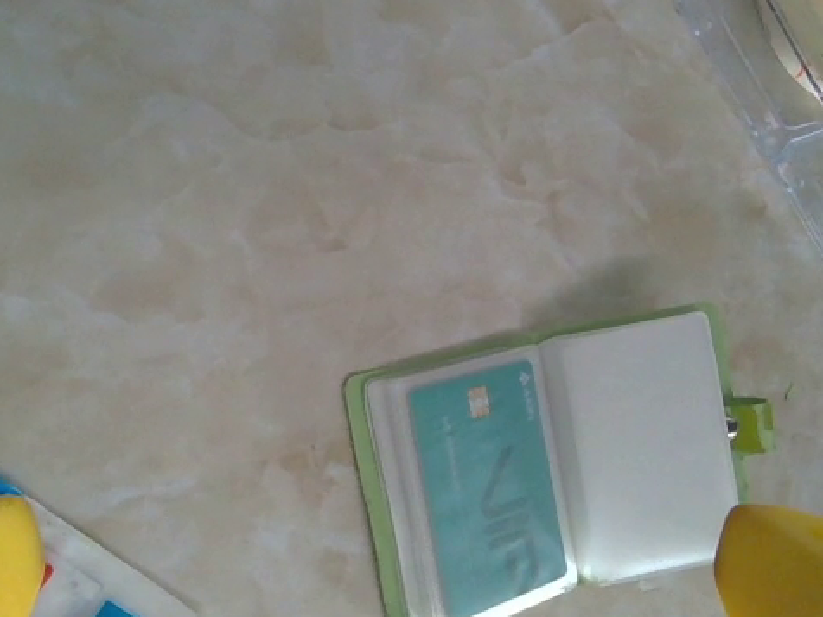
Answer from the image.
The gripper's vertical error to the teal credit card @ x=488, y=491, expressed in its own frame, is 10.5 cm down.
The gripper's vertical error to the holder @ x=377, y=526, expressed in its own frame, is 10.7 cm down.
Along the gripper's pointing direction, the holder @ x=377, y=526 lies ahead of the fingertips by 10.9 cm.
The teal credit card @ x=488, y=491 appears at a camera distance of 25.0 cm.
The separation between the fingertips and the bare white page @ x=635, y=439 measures 19.9 cm.
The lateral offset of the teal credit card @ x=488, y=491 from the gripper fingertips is 4.1 cm right.
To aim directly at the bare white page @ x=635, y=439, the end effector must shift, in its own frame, down.
